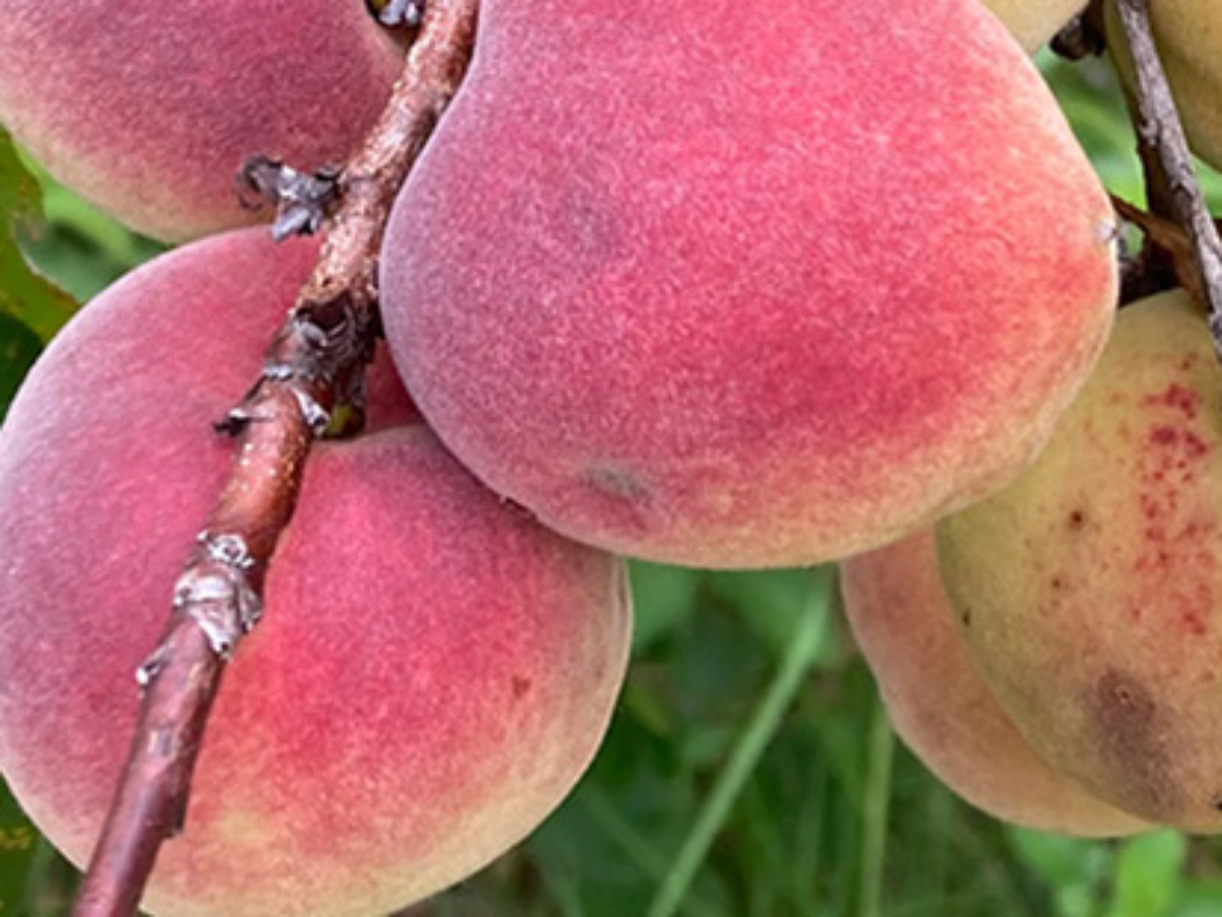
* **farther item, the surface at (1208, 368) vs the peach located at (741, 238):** surface at (1208, 368)
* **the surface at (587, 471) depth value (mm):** 318
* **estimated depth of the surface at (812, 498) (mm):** 318
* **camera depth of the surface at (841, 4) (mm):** 322
